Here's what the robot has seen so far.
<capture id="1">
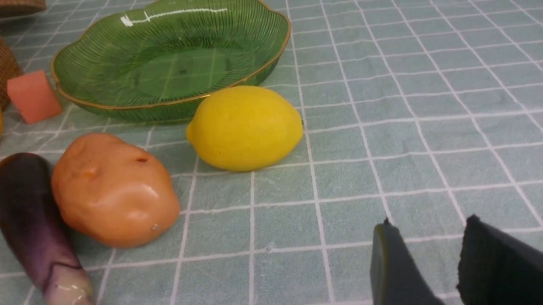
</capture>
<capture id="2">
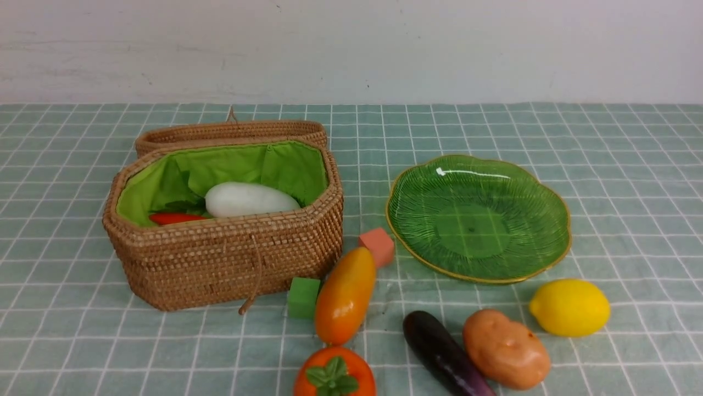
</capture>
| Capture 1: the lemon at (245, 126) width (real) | 9.0 centimeters |
